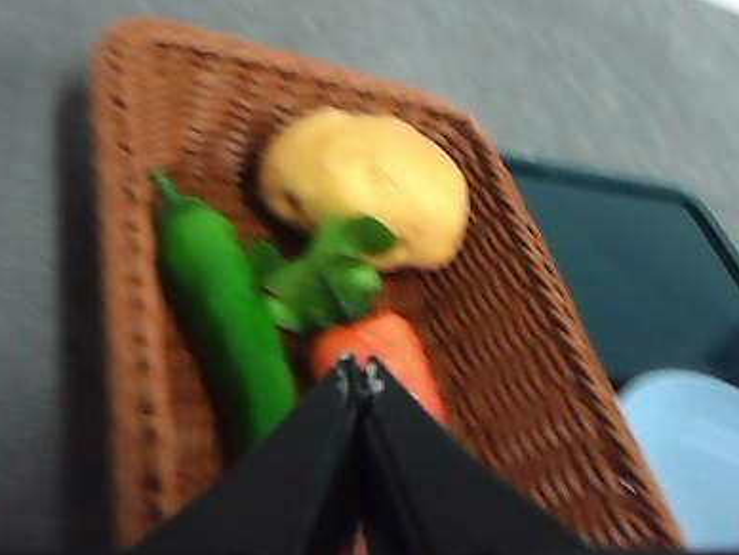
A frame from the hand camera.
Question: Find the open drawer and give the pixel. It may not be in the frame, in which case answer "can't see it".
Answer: can't see it

Question: What is the depth value of the spot at pixel (65, 443)? No need to be exact. Reply in plain English.
Answer: Maybe 284 mm.

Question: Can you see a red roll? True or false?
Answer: false

Question: Point to the green pepper, then give the depth in millimeters. It may not be in the frame, in which case answer "can't see it".
Answer: (225, 315), 298 mm

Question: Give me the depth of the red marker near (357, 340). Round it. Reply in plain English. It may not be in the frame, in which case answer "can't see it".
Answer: can't see it

